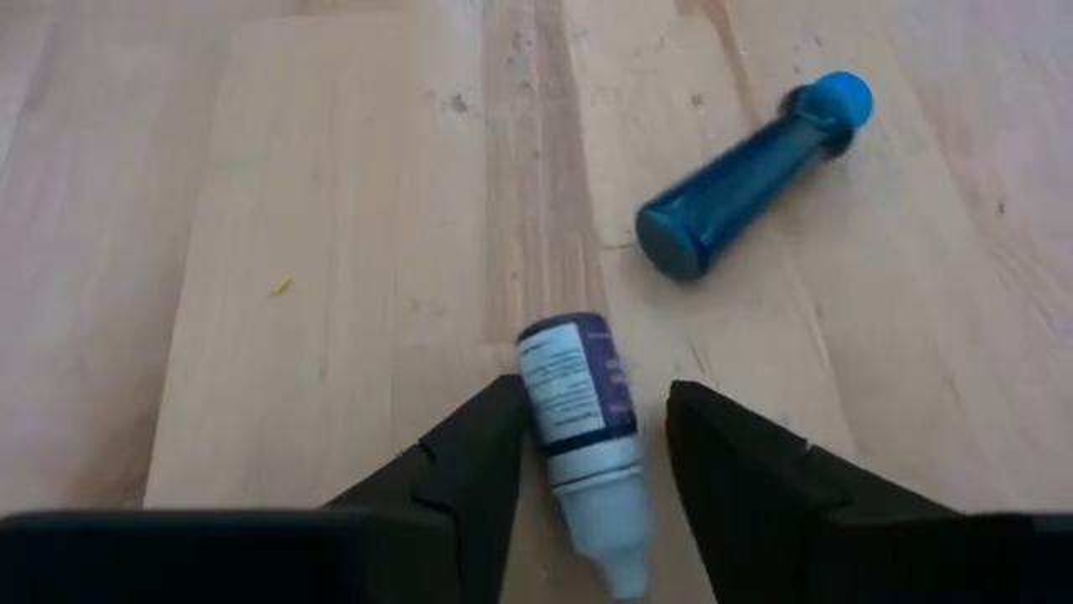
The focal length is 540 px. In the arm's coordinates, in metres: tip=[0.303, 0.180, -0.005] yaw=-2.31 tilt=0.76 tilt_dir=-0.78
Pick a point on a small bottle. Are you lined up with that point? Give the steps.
Small bottle: at (567, 358)
Spot straight below the gripper: (593, 396)
Offset right in the picture ≈ -0.006 m
Offset up in the picture ≈ 0.003 m
Picture right, in the arm's axes = (cos(yaw), sin(yaw)) = (cos(-2.31), sin(-2.31)) = (-0.674, -0.739)
Picture up, in the arm's axes = (-sin(yaw), cos(yaw)) = (0.739, -0.674)
Move = offset right × picture right + offset up × picture up = -0.006 × (-0.674, -0.739) + 0.003 × (0.739, -0.674) = (0.006, 0.002) m
Target = tip + move = (0.303, 0.180) + (0.006, 0.002) = (0.309, 0.182) m
Length of the move = √(0.006² + 0.002²) = 0.006 m
Lined up (within 0.02 m)? 0.006 < 0.02, so yes
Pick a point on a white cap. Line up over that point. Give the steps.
White cap: at (606, 505)
Spot straight below the gripper: (593, 396)
Offset right in the picture ≈ 0.000 m
Offset up in the picture ≈ -0.021 m
Picture right, in the arm's axes = (cos(yaw), sin(yaw)) = (cos(-2.31), sin(-2.31)) = (-0.674, -0.739)
Picture up, in the arm's axes = (-sin(yaw), cos(yaw)) = (0.739, -0.674)
Move = offset right × picture right + offset up × picture up = 0.000 × (-0.674, -0.739) + (-0.021) × (0.739, -0.674) = (-0.016, 0.014) m
Target = tip + move = (0.303, 0.180) + (-0.016, 0.014) = (0.287, 0.194) m
Length of the move = √((-0.016)² + 0.014²) = 0.021 m
Lined up before moving (within 0.02 m)? 0.021 ≥ 0.02, so no
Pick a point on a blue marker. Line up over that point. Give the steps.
Blue marker: at (691, 220)
Spot straight below the gripper: (593, 396)
Offset right in the picture ≈ 0.018 m
Offset up in the picture ≈ 0.030 m
Picture right, in the arm's axes = (cos(yaw), sin(yaw)) = (cos(-2.31), sin(-2.31)) = (-0.674, -0.739)
Picture up, in the arm's axes = (-sin(yaw), cos(yaw)) = (0.739, -0.674)
Move = offset right × picture right + offset up × picture up = 0.018 × (-0.674, -0.739) + 0.030 × (0.739, -0.674) = (0.010, -0.034) m
Target = tip + move = (0.303, 0.180) + (0.010, -0.034) = (0.313, 0.146) m
Length of the move = √(0.010² + (-0.034)²) = 0.035 m
Lined up before moving (within 0.02 m)? 0.035 ≥ 0.02, so no
